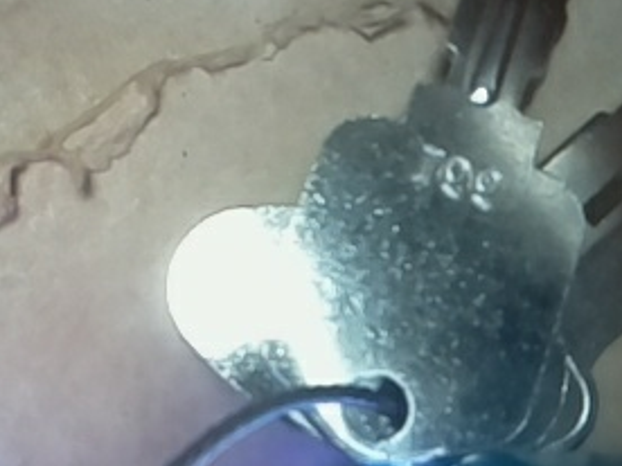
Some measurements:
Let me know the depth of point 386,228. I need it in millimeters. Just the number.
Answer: 68
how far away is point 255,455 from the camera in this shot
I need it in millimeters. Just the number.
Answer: 63
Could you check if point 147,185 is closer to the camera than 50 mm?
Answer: No.
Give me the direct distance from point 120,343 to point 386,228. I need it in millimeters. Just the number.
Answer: 25
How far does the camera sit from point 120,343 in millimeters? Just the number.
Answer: 62
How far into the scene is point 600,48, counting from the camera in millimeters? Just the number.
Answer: 77
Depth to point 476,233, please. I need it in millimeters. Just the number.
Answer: 70
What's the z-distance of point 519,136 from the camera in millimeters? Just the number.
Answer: 73
